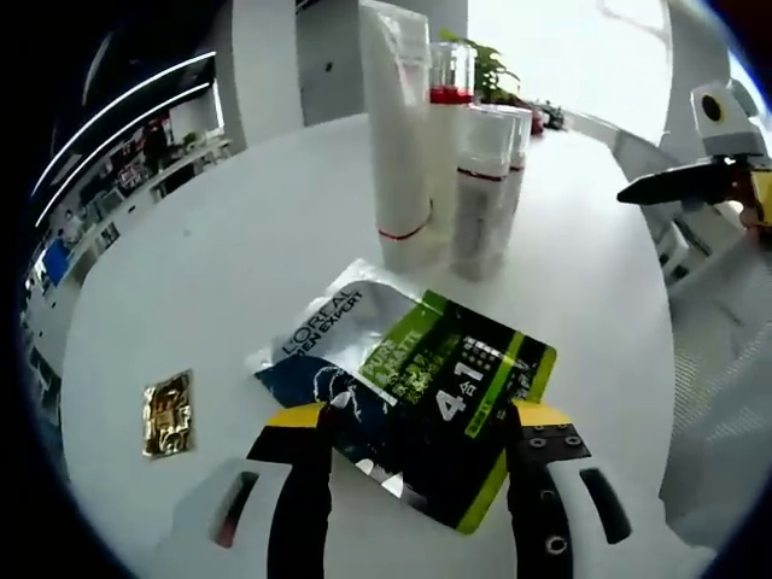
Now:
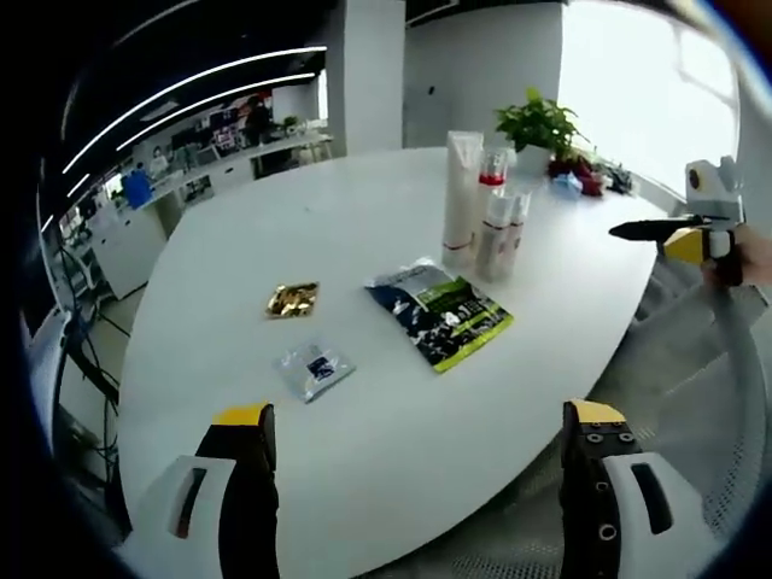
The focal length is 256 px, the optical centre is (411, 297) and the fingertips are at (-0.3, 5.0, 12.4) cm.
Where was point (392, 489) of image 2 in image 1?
out of view
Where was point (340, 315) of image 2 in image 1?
[234, 442]
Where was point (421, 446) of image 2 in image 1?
out of view
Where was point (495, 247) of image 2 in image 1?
[490, 217]
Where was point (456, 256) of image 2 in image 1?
[408, 247]
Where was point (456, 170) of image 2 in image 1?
[387, 79]
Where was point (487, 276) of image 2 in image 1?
[476, 274]
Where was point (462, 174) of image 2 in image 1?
[399, 83]
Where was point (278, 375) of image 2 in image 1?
out of view
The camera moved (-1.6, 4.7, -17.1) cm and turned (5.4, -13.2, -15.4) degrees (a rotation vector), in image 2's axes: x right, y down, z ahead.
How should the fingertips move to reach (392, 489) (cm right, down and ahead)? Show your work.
In image 1: out of view, so can't triangulate
Depth by eye ≈ 15.3 cm
Right of the camera ≈ -1.4 cm
Down from the camera ≈ 14.5 cm
Offset = (right, down, depth) − fingertips = (-1.4, 14.5, 15.3) − (-0.3, 5.0, 12.4) = (-1.1, 9.5, 2.9) cm
Would closing now pinch that exact spot? no
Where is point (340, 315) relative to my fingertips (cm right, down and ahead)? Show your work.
In image 1: (234, 442)
Lens distortion: too large to triangulate
Depth by eye ≈ 28.8 cm
Right of the camera ≈ -8.2 cm
Down from the camera ≈ 2.1 cm
Offset = (right, down, depth) − fingertips = (-8.2, 2.1, 28.8) − (-0.3, 5.0, 12.4) = (-7.9, -2.9, 16.4) cm
Would closing now pinch that exact spot? no
